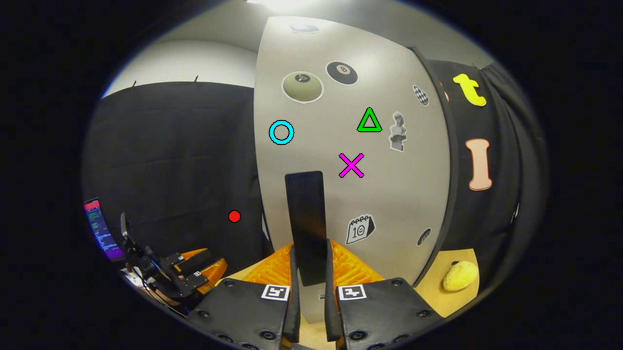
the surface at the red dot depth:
53.8 centimeters.
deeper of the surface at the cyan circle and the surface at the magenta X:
The surface at the magenta X.
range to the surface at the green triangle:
17.1 centimeters.
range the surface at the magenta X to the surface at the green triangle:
7.2 centimeters.
